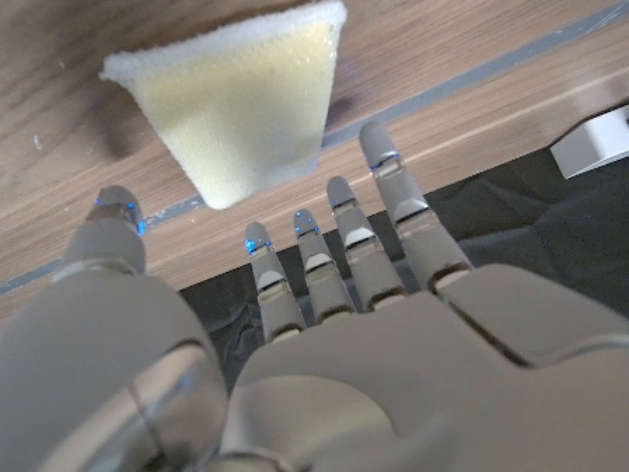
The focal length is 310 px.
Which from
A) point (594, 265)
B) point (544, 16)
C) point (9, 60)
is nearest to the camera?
point (9, 60)

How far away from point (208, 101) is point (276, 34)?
32 millimetres

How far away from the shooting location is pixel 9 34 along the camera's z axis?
0.08m

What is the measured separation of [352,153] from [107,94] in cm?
16.2

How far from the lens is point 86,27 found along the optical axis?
0.286ft

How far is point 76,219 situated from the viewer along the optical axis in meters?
0.18

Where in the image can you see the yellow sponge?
(237, 100)

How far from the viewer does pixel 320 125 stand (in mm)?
150

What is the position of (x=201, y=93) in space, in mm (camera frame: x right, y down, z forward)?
(-41, -47, 109)

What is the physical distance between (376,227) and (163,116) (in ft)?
1.25

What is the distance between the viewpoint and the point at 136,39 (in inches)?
3.79

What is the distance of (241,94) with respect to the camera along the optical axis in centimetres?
11.6

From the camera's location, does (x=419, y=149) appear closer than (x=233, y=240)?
Yes

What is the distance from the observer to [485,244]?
0.43 meters

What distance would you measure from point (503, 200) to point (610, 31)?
25.5 cm

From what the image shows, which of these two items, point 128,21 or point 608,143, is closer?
point 128,21

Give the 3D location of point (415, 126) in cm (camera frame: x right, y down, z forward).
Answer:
(7.2, -7.2, 23.2)

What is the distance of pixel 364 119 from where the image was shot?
0.20 metres
